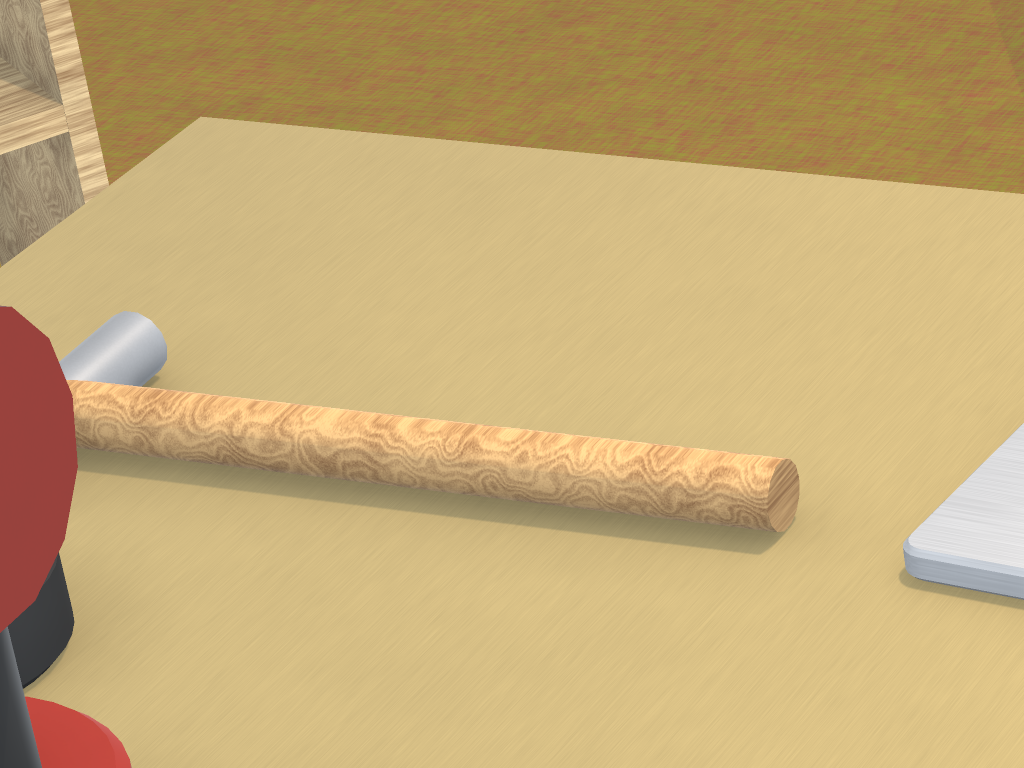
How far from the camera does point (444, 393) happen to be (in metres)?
1.528

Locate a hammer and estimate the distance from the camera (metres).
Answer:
(409, 445), 1.448 metres

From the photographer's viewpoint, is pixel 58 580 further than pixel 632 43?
No

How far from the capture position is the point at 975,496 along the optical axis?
137.4cm

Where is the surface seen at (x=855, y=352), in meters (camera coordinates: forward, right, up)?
(1.506, 0.124, 0.011)

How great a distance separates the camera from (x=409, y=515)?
1449 millimetres

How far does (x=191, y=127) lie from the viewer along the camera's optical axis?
1788 mm

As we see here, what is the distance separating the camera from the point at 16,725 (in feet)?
4.063

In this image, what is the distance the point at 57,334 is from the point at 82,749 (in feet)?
1.238

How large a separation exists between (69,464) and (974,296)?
433mm

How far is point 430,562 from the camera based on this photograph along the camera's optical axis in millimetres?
1417

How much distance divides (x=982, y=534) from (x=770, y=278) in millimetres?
242

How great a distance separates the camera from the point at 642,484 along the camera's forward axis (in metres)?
1.404

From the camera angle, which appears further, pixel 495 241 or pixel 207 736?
pixel 495 241

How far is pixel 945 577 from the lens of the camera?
1346 mm

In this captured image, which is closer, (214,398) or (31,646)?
(31,646)

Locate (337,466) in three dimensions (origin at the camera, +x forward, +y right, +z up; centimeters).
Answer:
(146.5, -6.1, -2.9)

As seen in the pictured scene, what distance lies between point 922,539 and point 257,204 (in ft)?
1.446
